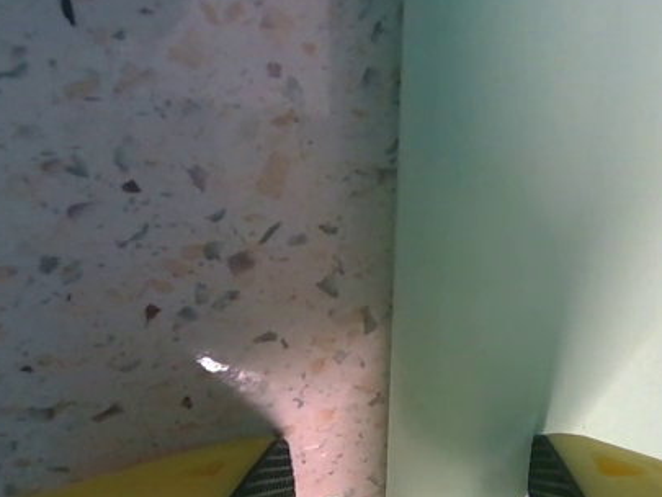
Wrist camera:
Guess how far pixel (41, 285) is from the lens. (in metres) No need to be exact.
0.07m

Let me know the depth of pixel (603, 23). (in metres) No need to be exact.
0.08m

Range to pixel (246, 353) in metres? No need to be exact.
0.08m

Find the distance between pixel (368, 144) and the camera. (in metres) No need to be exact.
0.08m

